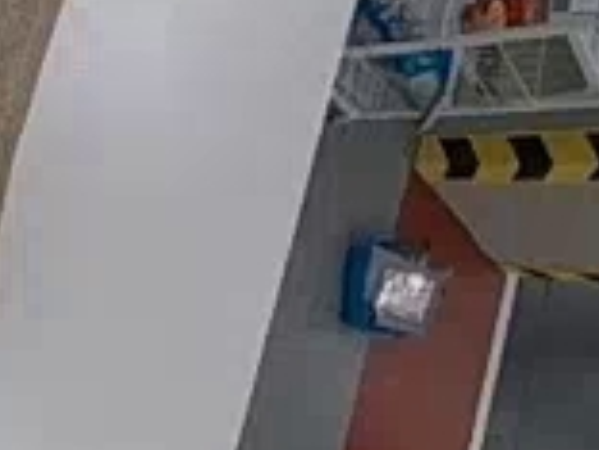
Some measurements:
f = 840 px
**Along the viewing direction, how far away is point (297, 301)? No need to be exact.**
approx. 1.9 meters

**Along the viewing direction, how far away is point (301, 448)? No need to be exact.**
approx. 1.9 meters

**Along the viewing direction, how far away is point (147, 175)? No need to be exact.**
approx. 0.3 meters

**Along the viewing direction, how far away is point (5, 278)? No need to be exact.**
approx. 0.3 meters

**Along the viewing direction, how far away is point (408, 125)? No need to be exact.**
approx. 2.3 meters

**Along the viewing direction, how far away is point (493, 136)? No need to be exact.**
approx. 2.3 meters

